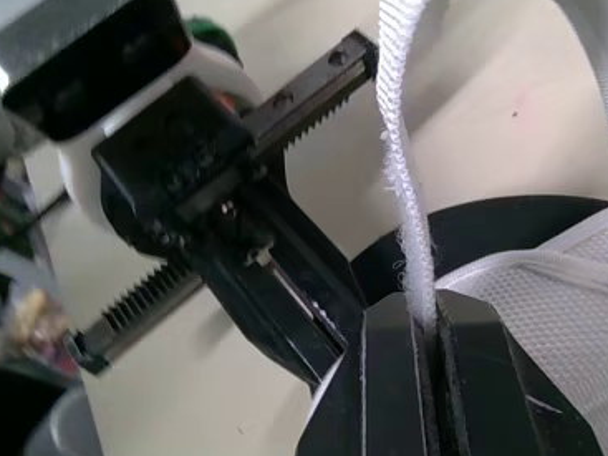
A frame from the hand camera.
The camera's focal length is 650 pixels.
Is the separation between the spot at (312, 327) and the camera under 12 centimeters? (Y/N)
N
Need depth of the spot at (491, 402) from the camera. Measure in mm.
66 millimeters
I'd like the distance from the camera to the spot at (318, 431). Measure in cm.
6.7 centimeters
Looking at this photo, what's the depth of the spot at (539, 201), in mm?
163 millimeters
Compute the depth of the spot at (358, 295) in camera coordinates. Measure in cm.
15.1 centimeters
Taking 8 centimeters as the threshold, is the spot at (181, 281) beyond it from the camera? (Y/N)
Y
